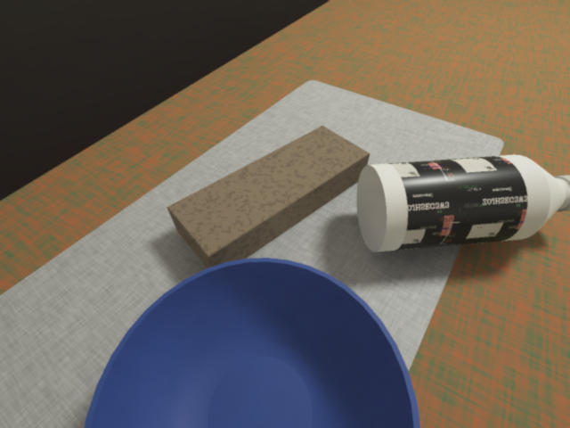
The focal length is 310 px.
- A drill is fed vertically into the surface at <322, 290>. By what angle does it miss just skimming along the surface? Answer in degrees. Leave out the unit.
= 19
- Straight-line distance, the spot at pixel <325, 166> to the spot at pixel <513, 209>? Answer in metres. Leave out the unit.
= 0.148
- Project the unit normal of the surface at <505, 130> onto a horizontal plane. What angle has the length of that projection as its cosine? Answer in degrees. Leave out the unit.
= 90
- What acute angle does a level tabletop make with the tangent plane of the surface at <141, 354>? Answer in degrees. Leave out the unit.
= 66
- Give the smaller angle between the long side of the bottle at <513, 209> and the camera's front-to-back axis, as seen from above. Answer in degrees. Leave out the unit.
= 85
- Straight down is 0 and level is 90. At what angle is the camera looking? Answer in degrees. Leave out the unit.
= 41
